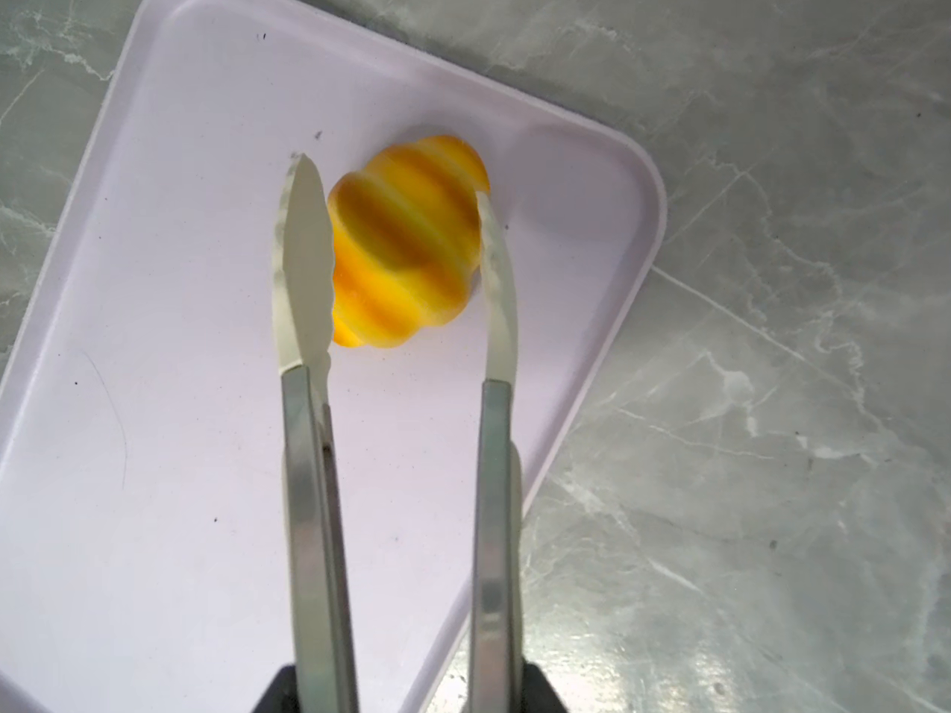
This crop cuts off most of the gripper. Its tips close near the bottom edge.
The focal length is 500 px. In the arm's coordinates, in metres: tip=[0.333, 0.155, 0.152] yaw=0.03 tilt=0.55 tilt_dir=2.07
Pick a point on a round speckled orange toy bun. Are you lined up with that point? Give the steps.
Round speckled orange toy bun: at (405, 204)
Spot straight below the gripper: (401, 688)
Error right in the image ≈ -0.021 m
Error up in the image ≈ 0.120 m
Image right, in the arm's axes = (cos(yaw), sin(yaw)) = (cos(0.03), sin(0.03)) = (1.000, 0.030)
Image up, in the arm's axes = (-sin(yaw), cos(yaw)) = (-0.030, 1.000)
Move = error right × image right + error up × image up = -0.021 × (1.000, 0.030) + 0.120 × (-0.030, 1.000) = (-0.025, 0.119) m
New position = tip + move = (0.333, 0.155) + (-0.025, 0.119) = (0.308, 0.274) m
Length of the move = √((-0.025)² + 0.119²) = 0.122 m
Lined up (within 0.02 m)? 0.122 ≥ 0.02, so no
